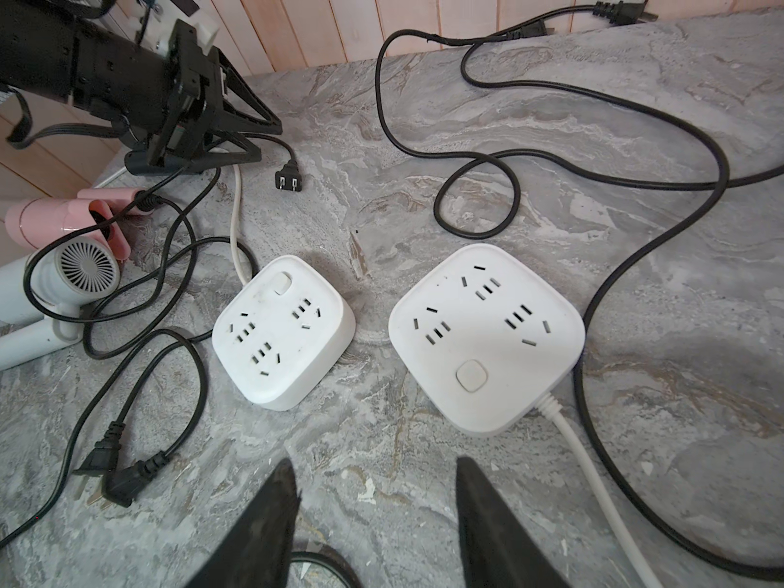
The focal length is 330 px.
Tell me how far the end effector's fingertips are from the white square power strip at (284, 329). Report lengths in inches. around 6.8 in
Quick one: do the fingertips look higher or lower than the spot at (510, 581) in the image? higher
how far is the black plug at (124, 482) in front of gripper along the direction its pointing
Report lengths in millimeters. around 95 mm
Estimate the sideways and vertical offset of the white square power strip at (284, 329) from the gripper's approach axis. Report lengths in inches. 2.9 in left, 1.9 in down
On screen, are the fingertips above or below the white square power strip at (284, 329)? below
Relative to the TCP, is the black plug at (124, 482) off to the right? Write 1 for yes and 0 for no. 0
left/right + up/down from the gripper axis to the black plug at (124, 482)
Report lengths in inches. 7.5 in left, 5.6 in down
